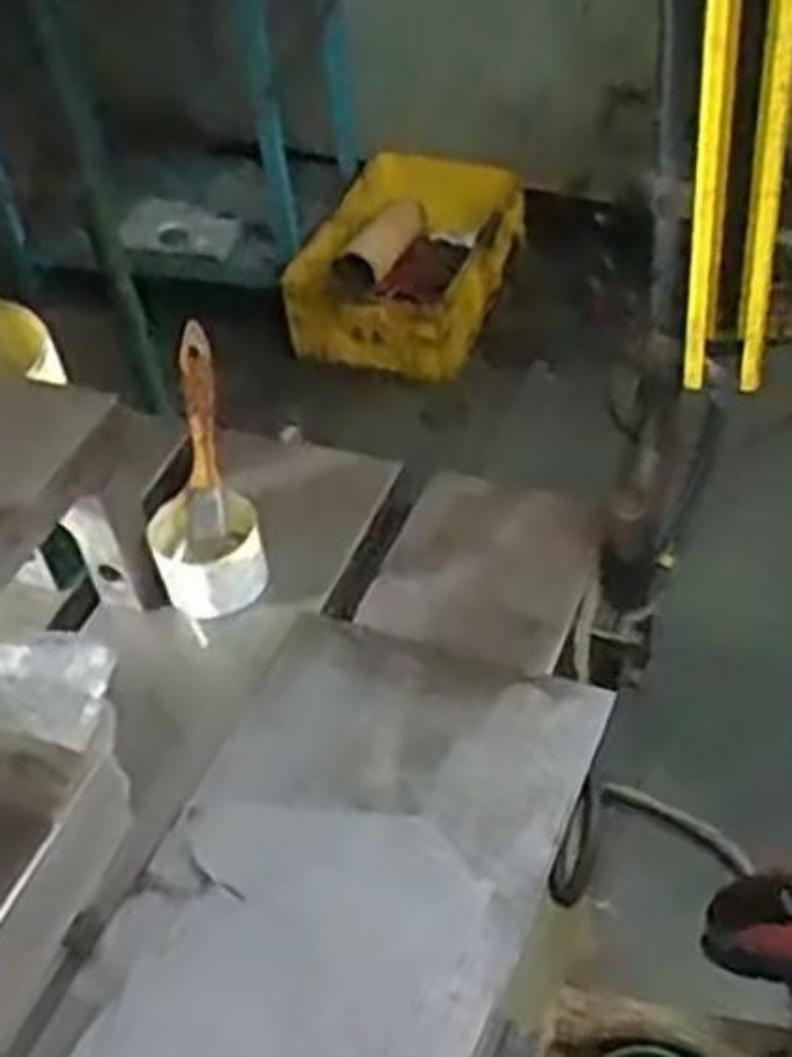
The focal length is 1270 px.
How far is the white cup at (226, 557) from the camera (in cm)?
79.6
